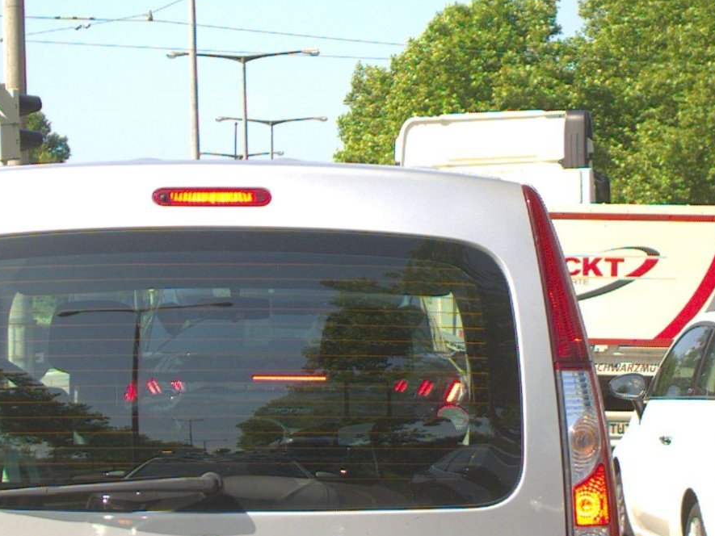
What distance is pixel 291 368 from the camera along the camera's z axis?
17.6 ft

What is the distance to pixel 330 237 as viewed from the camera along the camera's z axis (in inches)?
213

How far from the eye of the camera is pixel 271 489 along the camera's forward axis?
211 inches

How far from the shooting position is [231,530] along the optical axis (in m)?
5.34

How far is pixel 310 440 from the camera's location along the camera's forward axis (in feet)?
17.8

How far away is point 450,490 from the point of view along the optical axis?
536 centimetres

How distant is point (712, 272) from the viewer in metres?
20.1

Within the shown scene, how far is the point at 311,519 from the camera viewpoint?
537 cm

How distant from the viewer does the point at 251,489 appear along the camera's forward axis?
17.5 feet
